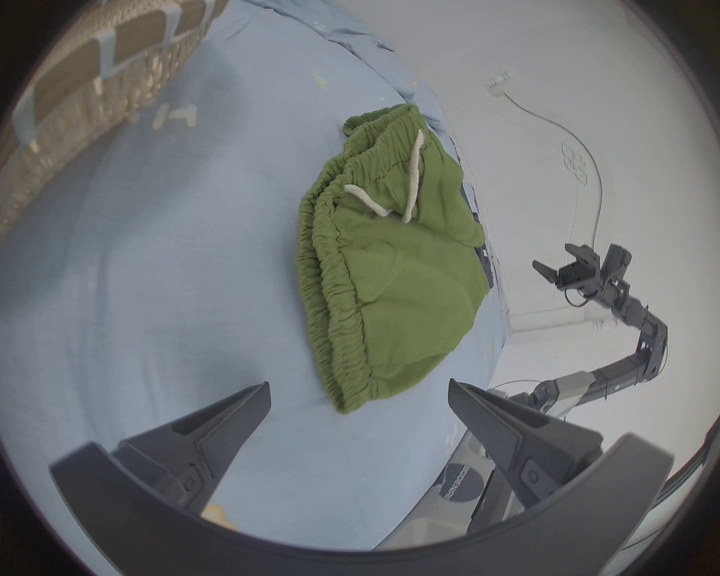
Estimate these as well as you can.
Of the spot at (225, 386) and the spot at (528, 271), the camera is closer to the spot at (225, 386).
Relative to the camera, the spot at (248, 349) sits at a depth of 9.4 cm.
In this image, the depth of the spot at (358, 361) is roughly 12.1 cm.
